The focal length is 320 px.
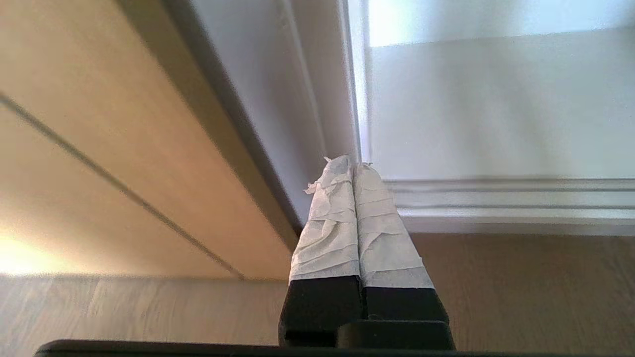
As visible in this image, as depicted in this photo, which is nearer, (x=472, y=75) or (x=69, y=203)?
(x=69, y=203)

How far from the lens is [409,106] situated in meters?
0.835

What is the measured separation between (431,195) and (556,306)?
0.319 metres

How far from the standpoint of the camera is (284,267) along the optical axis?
2.117 ft

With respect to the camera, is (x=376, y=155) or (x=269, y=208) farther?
(x=376, y=155)

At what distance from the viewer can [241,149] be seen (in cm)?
34.8

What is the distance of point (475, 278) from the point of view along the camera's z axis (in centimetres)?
67.2

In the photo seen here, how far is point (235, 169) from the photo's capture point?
35.0 centimetres

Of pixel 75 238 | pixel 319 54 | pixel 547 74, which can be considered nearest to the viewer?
pixel 319 54

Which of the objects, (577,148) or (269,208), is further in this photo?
(577,148)

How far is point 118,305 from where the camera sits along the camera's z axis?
29.70 inches

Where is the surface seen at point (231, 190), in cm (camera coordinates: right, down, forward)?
(-10.5, 1.0, 38.7)

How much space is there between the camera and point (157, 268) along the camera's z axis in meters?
0.720

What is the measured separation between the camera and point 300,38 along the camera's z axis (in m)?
0.343

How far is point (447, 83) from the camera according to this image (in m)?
0.859

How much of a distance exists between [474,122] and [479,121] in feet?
0.044

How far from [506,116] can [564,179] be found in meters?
0.194

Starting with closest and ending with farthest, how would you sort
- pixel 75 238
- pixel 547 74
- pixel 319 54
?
1. pixel 319 54
2. pixel 75 238
3. pixel 547 74

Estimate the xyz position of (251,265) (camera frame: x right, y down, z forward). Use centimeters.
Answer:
(-13.5, 16.8, 64.7)

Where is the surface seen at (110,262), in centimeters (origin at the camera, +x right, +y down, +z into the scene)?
(-45.7, 17.6, 70.0)

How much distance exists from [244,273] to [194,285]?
0.452 feet

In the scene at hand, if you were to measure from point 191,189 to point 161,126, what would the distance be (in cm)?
11.2

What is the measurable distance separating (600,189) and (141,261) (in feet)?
3.189
